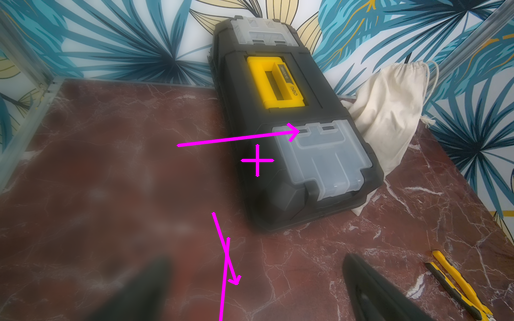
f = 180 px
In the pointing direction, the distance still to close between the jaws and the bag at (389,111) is 218 millimetres.
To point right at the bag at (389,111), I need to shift 206 millimetres right and 25 millimetres up.
